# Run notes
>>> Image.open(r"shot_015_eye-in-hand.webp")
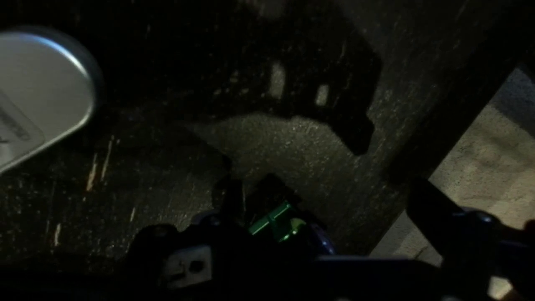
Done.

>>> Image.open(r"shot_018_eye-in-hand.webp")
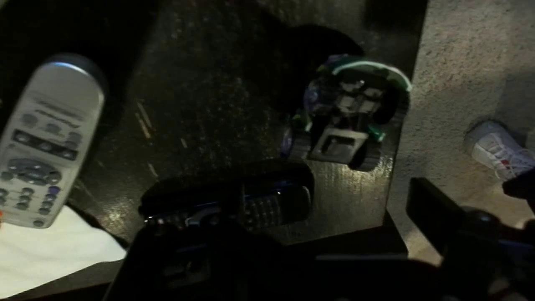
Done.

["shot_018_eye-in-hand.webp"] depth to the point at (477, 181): 38 inches
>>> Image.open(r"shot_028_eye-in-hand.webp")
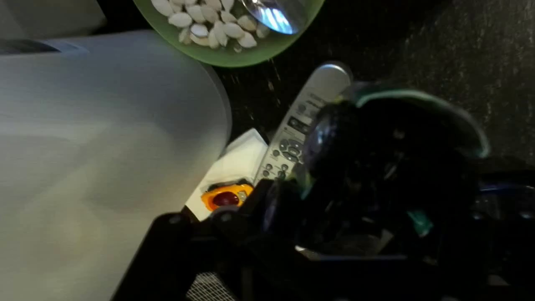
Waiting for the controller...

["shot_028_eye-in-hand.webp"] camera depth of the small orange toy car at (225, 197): 14 inches
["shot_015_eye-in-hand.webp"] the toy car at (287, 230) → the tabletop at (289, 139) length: 2 inches
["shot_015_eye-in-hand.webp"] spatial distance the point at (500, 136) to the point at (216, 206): 35 inches
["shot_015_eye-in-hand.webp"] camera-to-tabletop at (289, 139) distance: 6 inches
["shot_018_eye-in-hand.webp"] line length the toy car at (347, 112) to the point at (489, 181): 40 inches
